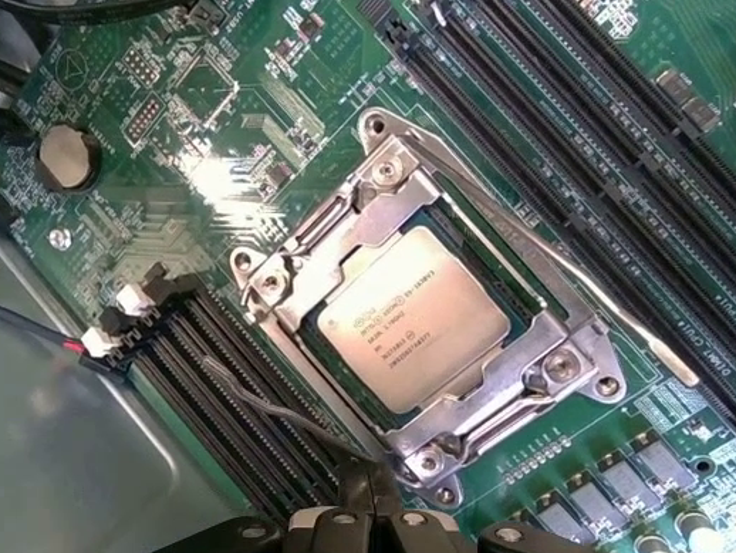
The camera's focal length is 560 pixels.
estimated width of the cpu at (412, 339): 4 cm
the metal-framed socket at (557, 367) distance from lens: 15 cm
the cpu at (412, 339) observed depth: 16 cm
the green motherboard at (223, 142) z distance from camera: 17 cm
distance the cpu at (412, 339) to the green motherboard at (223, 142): 8 cm
